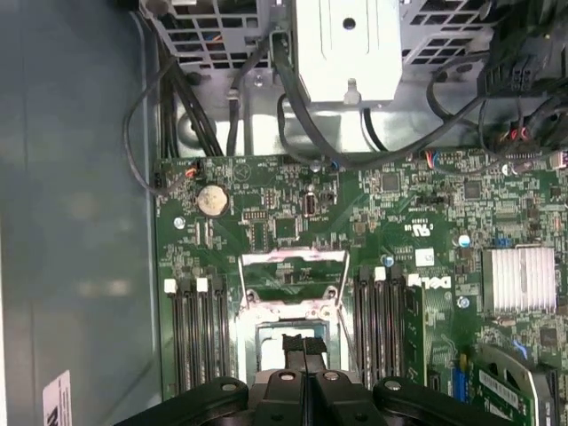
Would a ruler show the silver heat sink at x=519, y=280 as wider than 0.9 inches? (yes/no) Yes.
What's the depth of the silver heat sink at x=519, y=280 in this frame? 9.4 inches.
